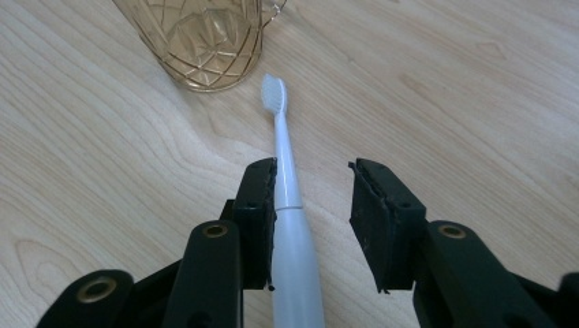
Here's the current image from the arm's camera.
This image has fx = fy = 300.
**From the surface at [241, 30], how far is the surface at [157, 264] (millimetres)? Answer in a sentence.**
Taking depth into account, the surface at [241, 30] and the surface at [157, 264] are 137 mm apart.

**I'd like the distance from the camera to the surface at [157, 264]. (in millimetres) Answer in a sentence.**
From the viewpoint of this photo, the surface at [157, 264] is 164 mm away.

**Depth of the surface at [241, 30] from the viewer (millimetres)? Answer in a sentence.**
The surface at [241, 30] appears at a camera distance of 162 mm.

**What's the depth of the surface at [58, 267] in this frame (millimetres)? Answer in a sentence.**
As far as I can tell, the surface at [58, 267] is 164 mm from the camera.

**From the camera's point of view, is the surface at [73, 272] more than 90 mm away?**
Yes.

